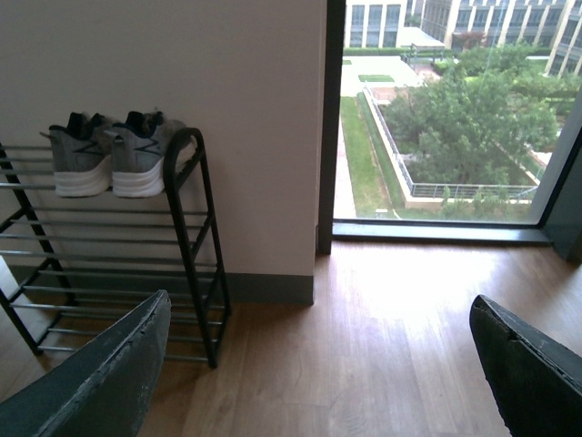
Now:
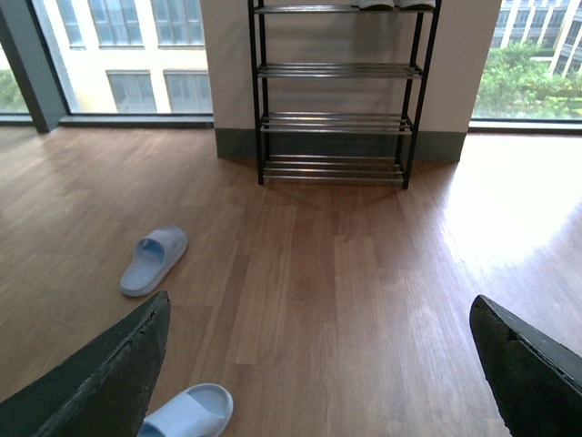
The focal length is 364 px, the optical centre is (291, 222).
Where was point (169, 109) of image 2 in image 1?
hidden
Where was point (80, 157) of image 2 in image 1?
hidden
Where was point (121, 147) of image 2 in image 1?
hidden
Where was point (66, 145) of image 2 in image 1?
hidden
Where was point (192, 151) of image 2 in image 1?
hidden
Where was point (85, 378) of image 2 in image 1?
on the gripper
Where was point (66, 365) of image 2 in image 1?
on the gripper
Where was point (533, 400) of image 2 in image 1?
on the gripper
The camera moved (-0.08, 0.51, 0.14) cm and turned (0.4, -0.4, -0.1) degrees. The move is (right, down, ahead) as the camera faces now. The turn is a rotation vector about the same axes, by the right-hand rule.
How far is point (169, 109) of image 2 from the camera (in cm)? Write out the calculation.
Match in image 1: hidden, so can't triangulate
Estimated depth ~ 176.9 cm
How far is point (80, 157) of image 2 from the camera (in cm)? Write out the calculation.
Match in image 1: hidden, so can't triangulate
Estimated depth ~ 145.1 cm
